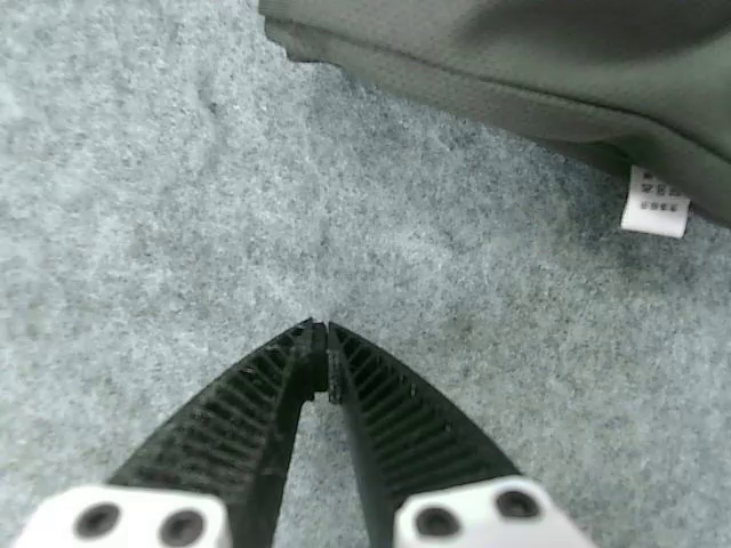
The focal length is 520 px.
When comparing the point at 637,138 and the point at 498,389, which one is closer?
the point at 637,138

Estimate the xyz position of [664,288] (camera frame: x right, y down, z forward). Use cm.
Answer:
(8.4, 0.6, 14.3)

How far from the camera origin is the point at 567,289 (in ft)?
0.462

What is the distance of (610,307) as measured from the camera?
5.57 inches

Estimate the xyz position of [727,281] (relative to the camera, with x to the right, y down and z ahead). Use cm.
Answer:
(10.2, 0.4, 14.5)

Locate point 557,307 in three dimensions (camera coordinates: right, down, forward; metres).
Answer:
(0.054, 0.011, 0.140)

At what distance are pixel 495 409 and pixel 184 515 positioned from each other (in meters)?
0.091

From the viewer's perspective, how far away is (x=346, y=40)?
9.8 cm

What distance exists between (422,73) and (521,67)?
0.059ft

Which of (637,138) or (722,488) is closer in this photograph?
(637,138)

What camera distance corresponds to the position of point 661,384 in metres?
0.142

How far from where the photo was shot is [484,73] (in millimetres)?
95

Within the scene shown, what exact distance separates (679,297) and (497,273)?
0.168ft

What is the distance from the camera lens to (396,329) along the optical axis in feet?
0.450

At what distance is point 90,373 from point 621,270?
0.466 feet

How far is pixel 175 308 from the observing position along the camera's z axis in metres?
0.133

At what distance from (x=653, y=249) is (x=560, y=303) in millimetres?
30

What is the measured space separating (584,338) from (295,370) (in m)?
0.081

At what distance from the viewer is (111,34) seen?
13.5 cm

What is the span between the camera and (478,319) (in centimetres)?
13.9

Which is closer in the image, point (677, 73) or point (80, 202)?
point (677, 73)
